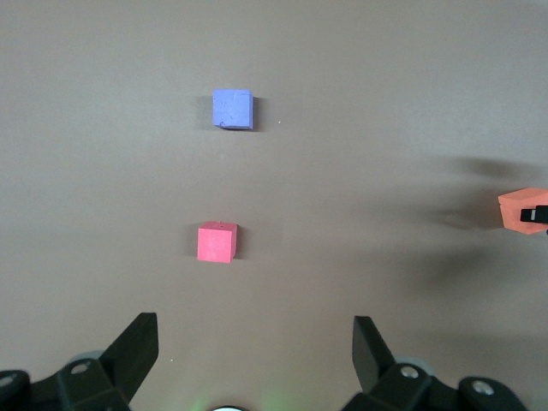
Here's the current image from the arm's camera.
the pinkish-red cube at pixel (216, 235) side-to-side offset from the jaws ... 10 centimeters left.
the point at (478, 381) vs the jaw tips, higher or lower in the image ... Lower.
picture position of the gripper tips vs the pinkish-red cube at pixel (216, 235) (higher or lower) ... Lower.
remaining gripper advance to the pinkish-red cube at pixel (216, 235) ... 42 centimeters.
